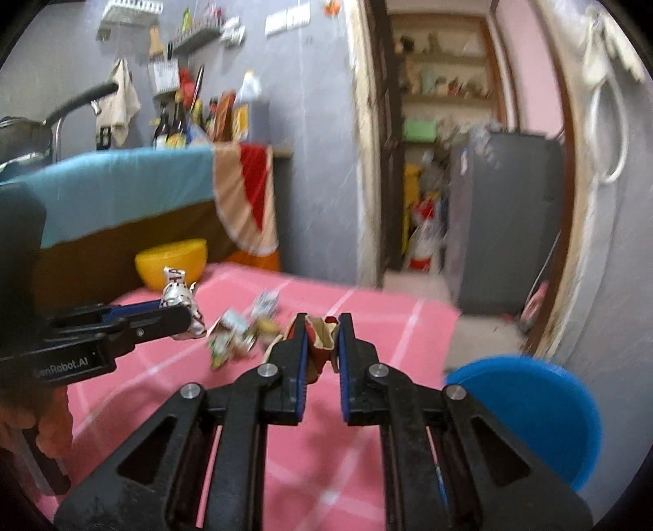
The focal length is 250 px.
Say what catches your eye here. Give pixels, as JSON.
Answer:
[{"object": "blue bin", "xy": [535, 409]}]

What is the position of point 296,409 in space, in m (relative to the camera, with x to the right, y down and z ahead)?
(-0.008, 0.044, 0.064)

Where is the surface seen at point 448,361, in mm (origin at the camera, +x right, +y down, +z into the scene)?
(474, 384, 800)

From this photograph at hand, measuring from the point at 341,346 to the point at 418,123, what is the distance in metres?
1.787

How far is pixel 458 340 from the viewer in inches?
35.27

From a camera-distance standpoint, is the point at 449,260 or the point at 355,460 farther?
the point at 449,260

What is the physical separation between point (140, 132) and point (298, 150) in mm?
622

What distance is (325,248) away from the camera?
2.578 feet

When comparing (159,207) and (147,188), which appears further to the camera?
(159,207)

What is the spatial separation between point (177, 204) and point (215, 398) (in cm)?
44.9

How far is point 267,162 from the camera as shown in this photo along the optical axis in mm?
597

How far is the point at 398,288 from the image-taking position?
4.485 ft

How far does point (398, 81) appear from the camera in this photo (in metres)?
1.161

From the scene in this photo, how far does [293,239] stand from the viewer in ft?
2.689

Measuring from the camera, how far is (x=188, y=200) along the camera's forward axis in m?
0.434

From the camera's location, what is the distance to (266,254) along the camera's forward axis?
25.21 inches

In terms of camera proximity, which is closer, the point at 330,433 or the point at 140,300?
the point at 330,433

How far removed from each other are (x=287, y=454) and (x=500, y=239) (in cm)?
107.6
